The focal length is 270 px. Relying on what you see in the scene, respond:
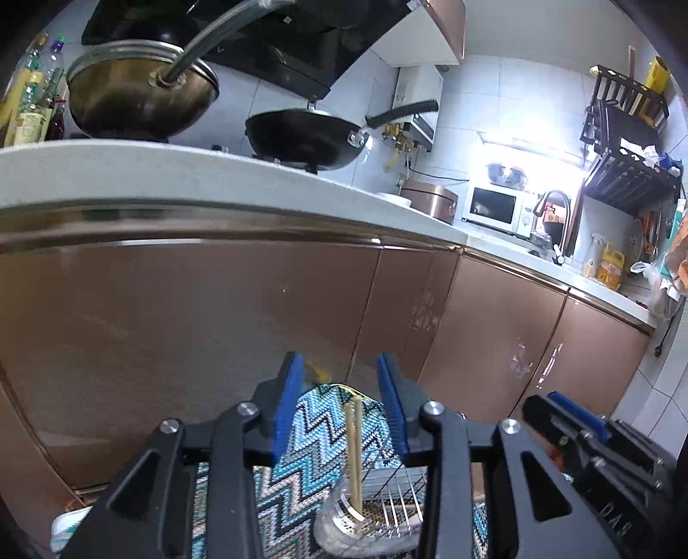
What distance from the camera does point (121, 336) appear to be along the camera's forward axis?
17.5 cm

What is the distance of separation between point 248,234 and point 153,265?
10.2 cm

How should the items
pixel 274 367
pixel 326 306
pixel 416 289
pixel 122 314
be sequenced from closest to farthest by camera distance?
pixel 122 314, pixel 274 367, pixel 326 306, pixel 416 289

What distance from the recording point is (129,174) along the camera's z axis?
0.137 meters

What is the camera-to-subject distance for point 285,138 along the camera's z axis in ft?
1.639

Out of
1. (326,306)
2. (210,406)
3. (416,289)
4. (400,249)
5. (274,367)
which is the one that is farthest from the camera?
(416,289)

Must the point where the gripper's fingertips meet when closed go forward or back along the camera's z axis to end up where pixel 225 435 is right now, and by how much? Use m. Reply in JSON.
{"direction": "back", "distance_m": 0.065}

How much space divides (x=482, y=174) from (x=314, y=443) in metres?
1.539

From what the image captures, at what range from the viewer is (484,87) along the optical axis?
1126 millimetres

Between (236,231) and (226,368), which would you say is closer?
(236,231)

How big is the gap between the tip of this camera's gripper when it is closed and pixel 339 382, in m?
0.421

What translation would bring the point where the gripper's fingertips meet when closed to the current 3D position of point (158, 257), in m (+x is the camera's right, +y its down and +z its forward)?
(-0.156, -0.062, 0.057)

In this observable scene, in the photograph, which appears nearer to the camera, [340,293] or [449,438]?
[449,438]

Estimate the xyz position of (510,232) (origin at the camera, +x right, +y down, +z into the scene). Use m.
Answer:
(0.921, -0.309, 1.193)

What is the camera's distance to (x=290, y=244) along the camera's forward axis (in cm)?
30.3

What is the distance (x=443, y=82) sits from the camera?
4.199ft

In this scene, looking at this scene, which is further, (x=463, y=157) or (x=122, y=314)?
(x=463, y=157)

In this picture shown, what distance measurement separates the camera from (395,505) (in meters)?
0.232

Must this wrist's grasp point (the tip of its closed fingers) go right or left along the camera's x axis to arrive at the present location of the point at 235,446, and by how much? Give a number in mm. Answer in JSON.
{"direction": "left", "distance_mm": 30}

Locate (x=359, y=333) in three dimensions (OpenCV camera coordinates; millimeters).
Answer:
(38, 84, 510)

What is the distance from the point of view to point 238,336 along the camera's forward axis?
285 millimetres

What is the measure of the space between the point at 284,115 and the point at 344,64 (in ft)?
1.612

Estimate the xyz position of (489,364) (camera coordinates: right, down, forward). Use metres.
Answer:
(0.575, 0.288, 0.877)

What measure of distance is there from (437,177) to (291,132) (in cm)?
122.8

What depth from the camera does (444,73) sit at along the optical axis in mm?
1257

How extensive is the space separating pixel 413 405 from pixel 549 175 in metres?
1.639

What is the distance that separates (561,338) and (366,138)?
2.992 ft
